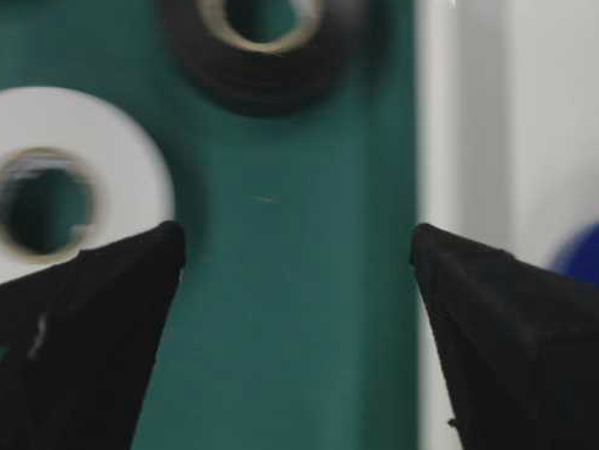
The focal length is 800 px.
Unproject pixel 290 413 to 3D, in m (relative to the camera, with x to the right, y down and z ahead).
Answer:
(-0.003, 0.061, 0.259)

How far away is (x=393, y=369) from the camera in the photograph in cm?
26.4

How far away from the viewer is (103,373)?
0.12 meters

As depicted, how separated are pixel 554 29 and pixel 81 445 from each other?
9.29 inches

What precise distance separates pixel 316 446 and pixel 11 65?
162 mm

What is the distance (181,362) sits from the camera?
25.8 cm

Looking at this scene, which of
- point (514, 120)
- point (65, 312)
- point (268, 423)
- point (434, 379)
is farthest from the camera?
point (514, 120)

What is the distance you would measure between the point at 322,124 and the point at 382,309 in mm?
67

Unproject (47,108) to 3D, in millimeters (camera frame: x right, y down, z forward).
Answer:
(-79, -37, 250)

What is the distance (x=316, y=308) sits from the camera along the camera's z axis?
0.27m

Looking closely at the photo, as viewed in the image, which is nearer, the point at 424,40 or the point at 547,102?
the point at 424,40

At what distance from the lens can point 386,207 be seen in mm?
274

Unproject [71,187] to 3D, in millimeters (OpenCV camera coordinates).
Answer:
(-75, -12, 264)

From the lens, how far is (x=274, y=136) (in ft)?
0.90

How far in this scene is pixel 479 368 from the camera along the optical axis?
127mm

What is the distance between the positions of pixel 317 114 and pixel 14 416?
8.09 inches

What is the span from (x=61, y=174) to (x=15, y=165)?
17mm

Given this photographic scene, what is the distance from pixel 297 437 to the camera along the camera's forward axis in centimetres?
25.8

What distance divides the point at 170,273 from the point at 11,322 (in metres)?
0.05

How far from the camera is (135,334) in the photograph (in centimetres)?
13.0

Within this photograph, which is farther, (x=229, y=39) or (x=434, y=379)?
(x=229, y=39)

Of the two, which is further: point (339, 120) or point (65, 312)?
point (339, 120)

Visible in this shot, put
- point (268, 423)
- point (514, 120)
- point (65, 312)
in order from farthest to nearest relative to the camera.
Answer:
1. point (514, 120)
2. point (268, 423)
3. point (65, 312)
